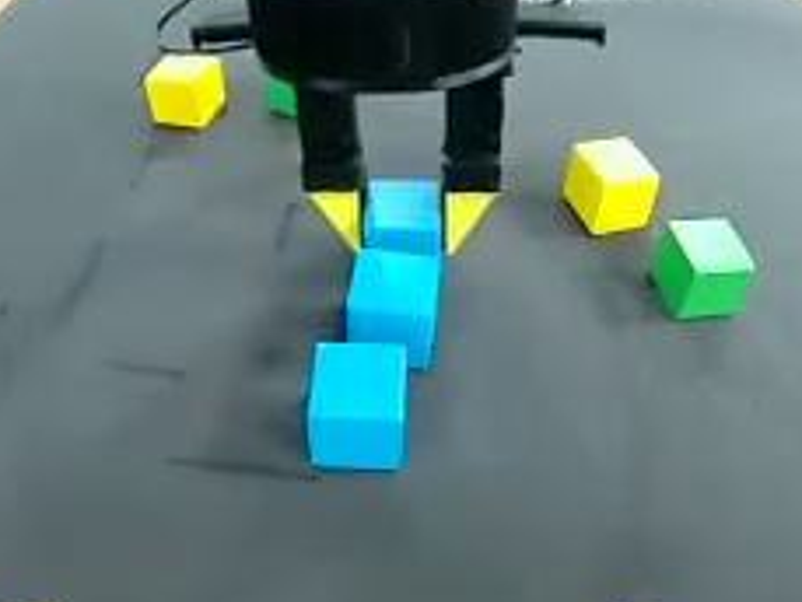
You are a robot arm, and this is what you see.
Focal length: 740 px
<question>Looking from the bottom of the picture upward, is the blue cube seen at column 355, row 411 seen later than the small yellow cube seen at column 183, row 89?</question>
<answer>No.</answer>
<question>Of two statements, 'the small yellow cube seen at column 183, row 89 is left of the centre' and 'the small yellow cube seen at column 183, row 89 is right of the centre', which is false, the second or the first?</question>
<answer>The second.</answer>
<question>Under the rule 'ignore the blue cube seen at column 355, row 411 unless it is the nearer of it and the small yellow cube seen at column 183, row 89 to the lens', is the blue cube seen at column 355, row 411 ignored?</question>
<answer>No.</answer>
<question>If a sheet slid horizontally across the camera's lens and covered the blue cube seen at column 355, row 411 before the small yellow cube seen at column 183, row 89, which side did it come in from, left or right?</question>
<answer>Right.</answer>
